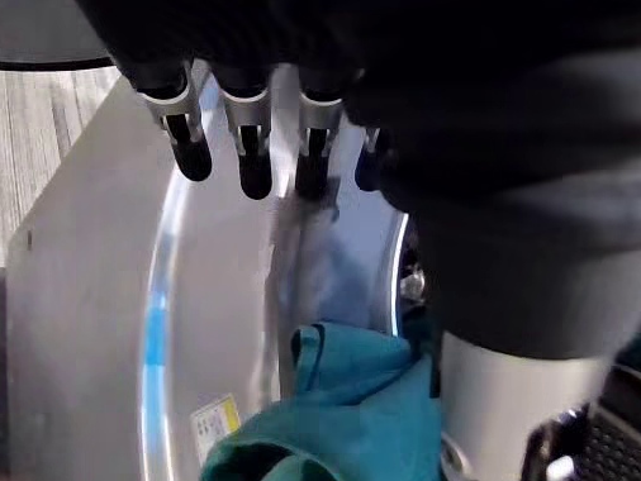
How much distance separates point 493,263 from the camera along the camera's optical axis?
0.188ft

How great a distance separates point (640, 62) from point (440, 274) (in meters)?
0.037

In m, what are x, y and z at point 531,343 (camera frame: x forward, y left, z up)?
(0.061, -0.034, -0.017)

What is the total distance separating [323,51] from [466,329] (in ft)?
0.183

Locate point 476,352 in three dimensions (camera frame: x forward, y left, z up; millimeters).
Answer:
(67, -27, -20)

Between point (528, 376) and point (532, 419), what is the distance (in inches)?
0.42

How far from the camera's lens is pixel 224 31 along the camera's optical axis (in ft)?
0.226

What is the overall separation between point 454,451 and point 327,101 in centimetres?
9.8

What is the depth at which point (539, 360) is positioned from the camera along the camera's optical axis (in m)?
0.062

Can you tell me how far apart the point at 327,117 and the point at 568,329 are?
9.6 centimetres

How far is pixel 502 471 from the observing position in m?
0.076

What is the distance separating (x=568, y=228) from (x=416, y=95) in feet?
0.089

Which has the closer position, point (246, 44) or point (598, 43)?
point (598, 43)

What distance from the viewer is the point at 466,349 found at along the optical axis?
0.222 ft

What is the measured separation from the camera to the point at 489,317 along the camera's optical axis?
0.062m

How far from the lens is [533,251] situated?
0.176 ft

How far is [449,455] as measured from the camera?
0.081 metres

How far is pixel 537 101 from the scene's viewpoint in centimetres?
4.6

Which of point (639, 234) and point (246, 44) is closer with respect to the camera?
point (639, 234)

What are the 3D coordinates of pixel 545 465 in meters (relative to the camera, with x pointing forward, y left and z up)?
(0.075, -0.044, -0.044)

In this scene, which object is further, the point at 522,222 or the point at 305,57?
the point at 305,57
